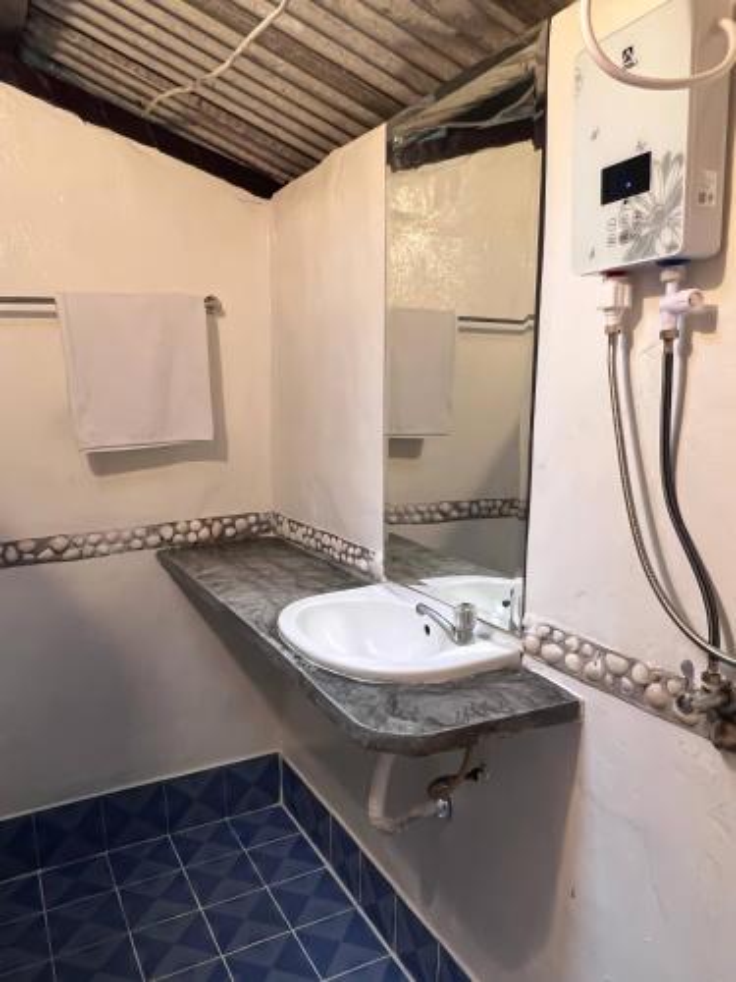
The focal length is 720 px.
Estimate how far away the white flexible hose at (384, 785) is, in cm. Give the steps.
Edge pixels: (391, 754), (391, 833)
Actual size ≈ 14.6 cm
Size in pixels = 833 - 754 = 79 px
Depth = focal length × actual size / size in pixels = 720 × 14.6 / 79 = 133.1 cm
